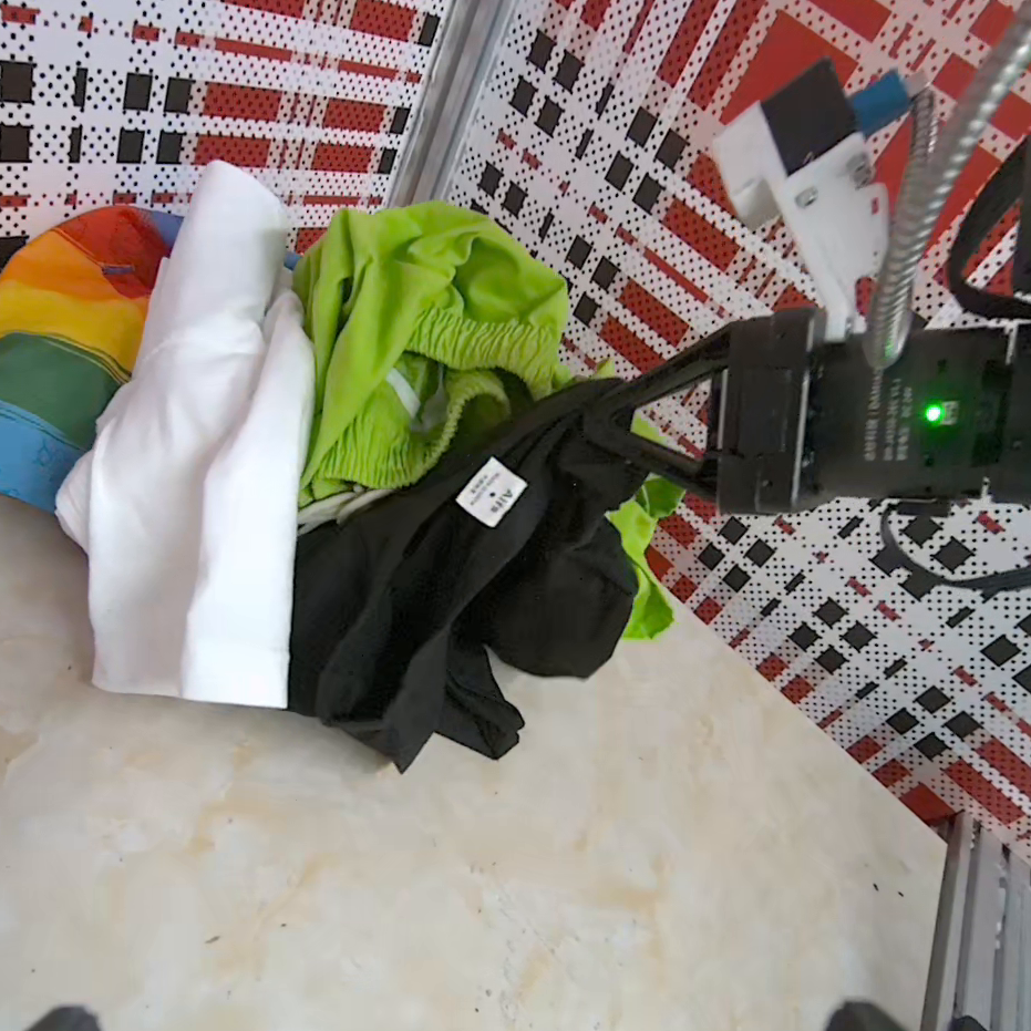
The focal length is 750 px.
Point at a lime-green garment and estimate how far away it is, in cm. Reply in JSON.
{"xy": [435, 310], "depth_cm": 39.1}
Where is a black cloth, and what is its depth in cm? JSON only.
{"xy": [420, 587], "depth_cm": 39.0}
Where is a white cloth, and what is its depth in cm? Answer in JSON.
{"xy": [176, 504], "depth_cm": 36.9}
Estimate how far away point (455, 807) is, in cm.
45.6
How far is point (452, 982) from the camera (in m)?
0.391
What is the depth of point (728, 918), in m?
0.493
